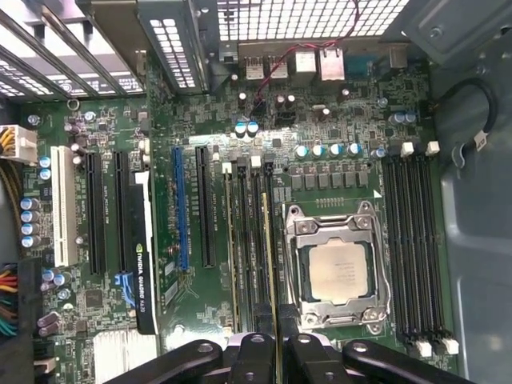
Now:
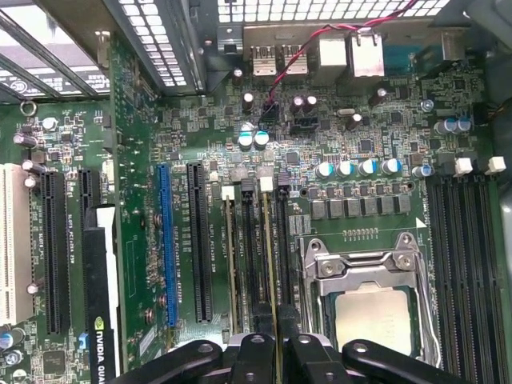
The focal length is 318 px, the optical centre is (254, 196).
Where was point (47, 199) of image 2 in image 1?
[90, 173]
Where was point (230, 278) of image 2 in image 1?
[228, 235]
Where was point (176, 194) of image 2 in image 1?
[187, 170]
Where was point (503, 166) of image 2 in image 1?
[437, 149]
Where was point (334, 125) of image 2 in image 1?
[310, 117]
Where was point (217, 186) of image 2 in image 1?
[218, 164]
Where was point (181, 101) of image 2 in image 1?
[190, 99]
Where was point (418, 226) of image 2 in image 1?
[375, 196]
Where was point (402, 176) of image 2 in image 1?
[363, 157]
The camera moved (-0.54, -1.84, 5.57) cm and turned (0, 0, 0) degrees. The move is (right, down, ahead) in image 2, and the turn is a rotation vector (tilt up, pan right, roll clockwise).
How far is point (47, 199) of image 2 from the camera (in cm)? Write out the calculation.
In image 1: (90, 173)
Lens distortion: small
With the camera's turn undone = (90, 173) rotated by (0, 0, 0) degrees = (90, 173)
Shift in x = 90 - 47 = 43 px
Pixels from centre = 90 - 254 = -164 px
Depth = (focal length * move right - pixels from centre * move ahead) / shift = (318 * (-0.54) - (-164) * 5.57) / 43 = (-171.72 - (-913.48)) / 43 = 741.76 / 43 = 17.3 cm
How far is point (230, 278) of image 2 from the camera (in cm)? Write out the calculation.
In image 1: (228, 235)
Lens distortion: small
With the camera's turn undone = (228, 235) rotated by (0, 0, 0) degrees = (228, 235)
Shift in y = 235 - 278 = -43 px
Pixels from centre = 235 - 196 = 39 px
Depth = (focal length * move down - pixels from centre * move ahead) / shift = (318 * (-1.84) - 39 * 5.57) / (-43) = (-585.12 - 217.23) / (-43) = -802.35 / (-43) = 18.7 cm
